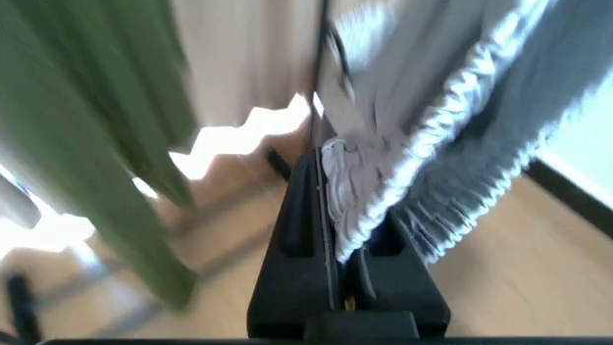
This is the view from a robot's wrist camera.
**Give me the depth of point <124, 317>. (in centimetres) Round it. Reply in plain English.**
The camera is separated from point <124, 317> by 67 cm.

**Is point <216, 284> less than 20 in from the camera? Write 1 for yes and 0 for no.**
0

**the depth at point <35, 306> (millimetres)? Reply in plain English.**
The camera is separated from point <35, 306> by 658 mm.

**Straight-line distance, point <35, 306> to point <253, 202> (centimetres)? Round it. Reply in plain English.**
The estimated distance from point <253, 202> to point <35, 306> is 51 cm.

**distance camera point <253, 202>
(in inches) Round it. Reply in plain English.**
Point <253, 202> lies at roughly 34 in from the camera.

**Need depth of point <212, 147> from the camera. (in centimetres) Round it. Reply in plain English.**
Point <212, 147> lies at roughly 94 cm from the camera.

